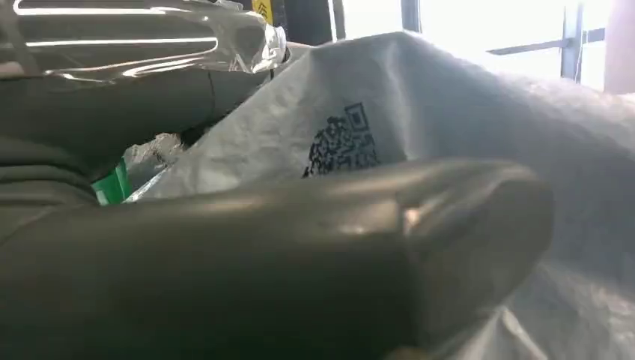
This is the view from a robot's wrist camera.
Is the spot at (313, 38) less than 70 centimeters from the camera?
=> yes
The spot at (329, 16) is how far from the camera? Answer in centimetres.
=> 35.1 centimeters
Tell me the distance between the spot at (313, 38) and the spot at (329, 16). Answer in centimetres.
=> 3.1 centimeters
